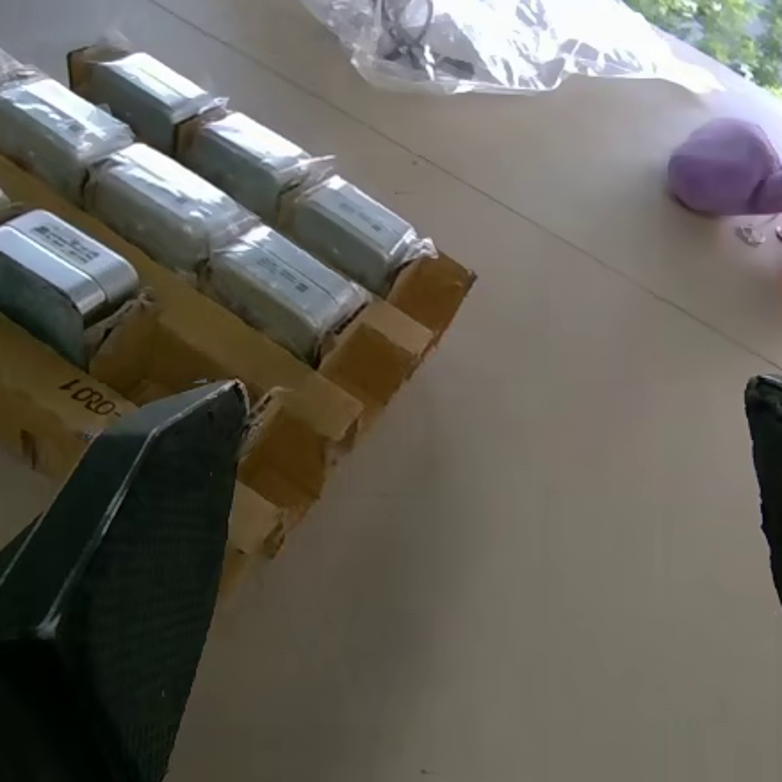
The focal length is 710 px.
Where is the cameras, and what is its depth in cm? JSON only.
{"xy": [52, 276], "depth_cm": 19.7}
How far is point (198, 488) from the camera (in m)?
0.08
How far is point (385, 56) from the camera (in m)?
0.45
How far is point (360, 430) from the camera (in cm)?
24.8
